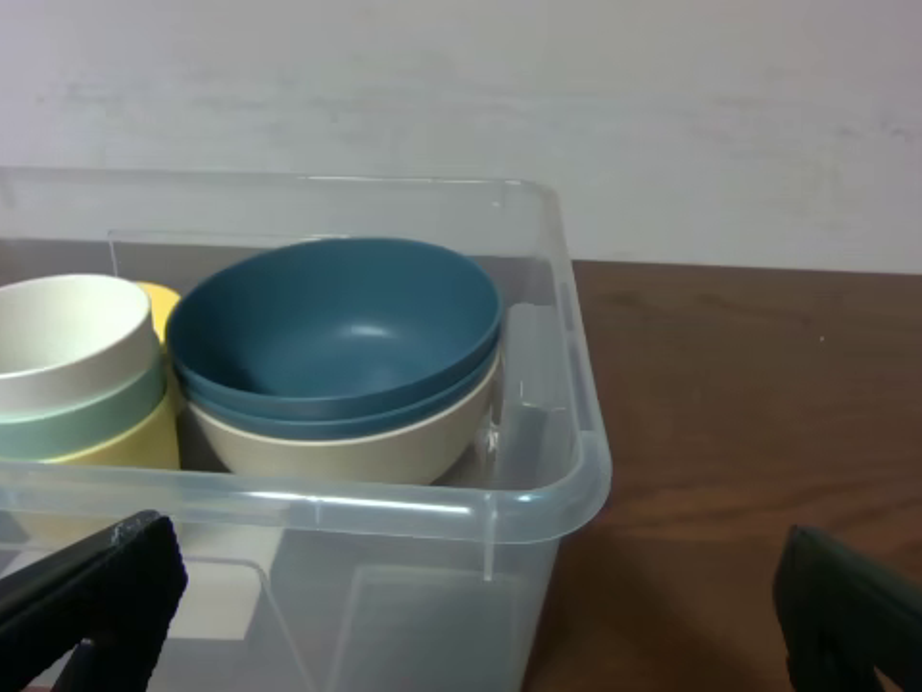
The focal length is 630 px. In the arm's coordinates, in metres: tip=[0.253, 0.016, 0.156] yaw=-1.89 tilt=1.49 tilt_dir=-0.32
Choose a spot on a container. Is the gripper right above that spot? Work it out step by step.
Container: at (369, 583)
Spot straight below the gripper: below the image
Gap right in the image ≈ -0.032 m
Gap up in the image ≈ 0.058 m
Image right, in the arm's axes = (cos(yaw), sin(yaw)) = (cos(-1.89), sin(-1.89)) = (-0.314, -0.949)
Image up, in the arm's axes = (-sin(yaw), cos(yaw)) = (0.949, -0.314)
Move = gap right × image right + gap up × image up = -0.032 × (-0.314, -0.949) + 0.058 × (0.949, -0.314) = (0.065, 0.012) m
Target = tip + move = (0.253, 0.016) + (0.065, 0.012) = (0.318, 0.028) m
Distance to move = √(0.065² + 0.012²) = 0.066 m
Lined up (within 0.02 m)? 0.066 ≥ 0.02, so no
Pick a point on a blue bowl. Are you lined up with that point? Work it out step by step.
Blue bowl: at (340, 327)
Spot straight below the gripper: below the image
Gap right in the image ≈ -0.082 m
Gap up in the image ≈ 0.270 m
Image right, in the arm's axes = (cos(yaw), sin(yaw)) = (cos(-1.89), sin(-1.89)) = (-0.314, -0.949)
Image up, in the arm's axes = (-sin(yaw), cos(yaw)) = (0.949, -0.314)
Move = gap right × image right + gap up × image up = -0.082 × (-0.314, -0.949) + 0.270 × (0.949, -0.314) = (0.282, -0.007) m
Target = tip + move = (0.253, 0.016) + (0.282, -0.007) = (0.535, 0.009) m
Distance to move = √(0.282² + (-0.007)²) = 0.282 m
Lined up (within 0.02 m)? 0.282 ≥ 0.02, so no
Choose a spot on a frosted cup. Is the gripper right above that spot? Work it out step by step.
Frosted cup: at (45, 343)
Spot straight below the gripper: below the image
Gap right in the image ≈ -0.177 m
Gap up in the image ≈ 0.156 m
Image right, in the arm's axes = (cos(yaw), sin(yaw)) = (cos(-1.89), sin(-1.89)) = (-0.314, -0.949)
Image up, in the arm's axes = (-sin(yaw), cos(yaw)) = (0.949, -0.314)
Move = gap right × image right + gap up × image up = -0.177 × (-0.314, -0.949) + 0.156 × (0.949, -0.314) = (0.204, 0.119) m
Target = tip + move = (0.253, 0.016) + (0.204, 0.119) = (0.457, 0.135) m
Distance to move = √(0.204² + 0.119²) = 0.236 m
Lined up (within 0.02 m)? 0.236 ≥ 0.02, so no
